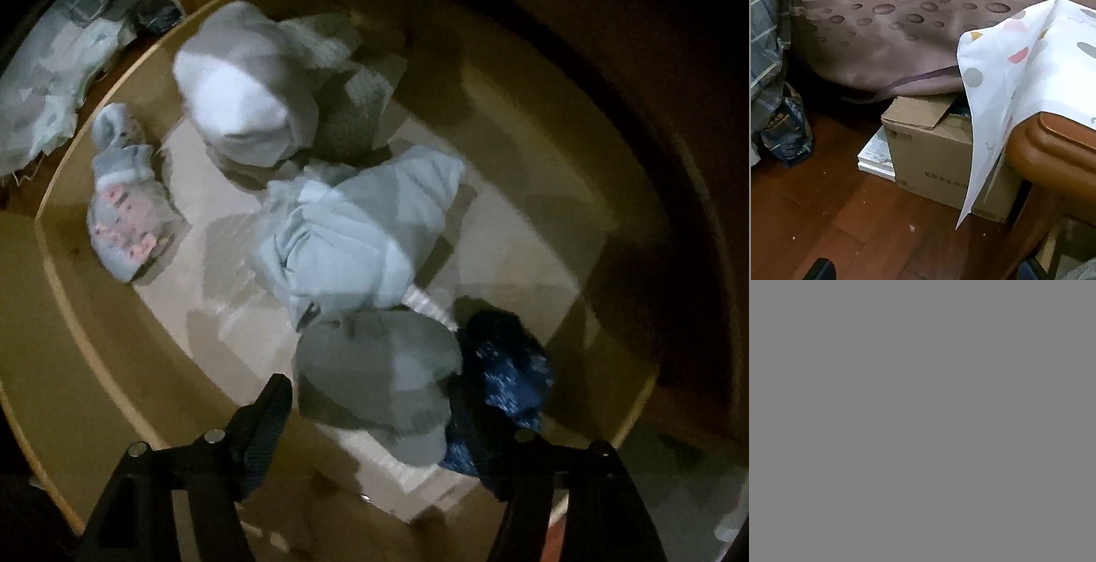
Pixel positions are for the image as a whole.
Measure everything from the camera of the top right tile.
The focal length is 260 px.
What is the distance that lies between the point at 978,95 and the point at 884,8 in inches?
12.12

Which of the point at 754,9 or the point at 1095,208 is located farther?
the point at 754,9

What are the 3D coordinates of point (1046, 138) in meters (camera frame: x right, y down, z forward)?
(0.060, -0.003, 0.117)

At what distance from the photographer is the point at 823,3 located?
0.528 m

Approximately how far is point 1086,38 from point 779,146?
0.817m

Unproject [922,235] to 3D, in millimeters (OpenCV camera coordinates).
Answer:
(-4, 223, 576)

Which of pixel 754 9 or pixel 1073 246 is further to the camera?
pixel 754 9

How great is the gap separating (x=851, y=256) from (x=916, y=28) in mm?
541

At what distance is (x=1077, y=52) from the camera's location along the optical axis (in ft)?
0.575

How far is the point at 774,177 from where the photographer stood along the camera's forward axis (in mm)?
745

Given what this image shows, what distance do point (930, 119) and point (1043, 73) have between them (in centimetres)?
35.9

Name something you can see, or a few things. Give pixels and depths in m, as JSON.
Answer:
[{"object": "cardboard box", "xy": [927, 157], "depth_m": 0.534}, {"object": "dotted cloth", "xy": [1045, 66], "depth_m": 0.163}]

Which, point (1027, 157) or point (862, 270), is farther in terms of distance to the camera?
point (862, 270)

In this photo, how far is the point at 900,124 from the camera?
1.671ft

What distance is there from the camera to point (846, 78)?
2.255 feet

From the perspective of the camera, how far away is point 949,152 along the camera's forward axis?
1.628ft

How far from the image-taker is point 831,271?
0.091 meters

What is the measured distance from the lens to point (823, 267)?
87 mm
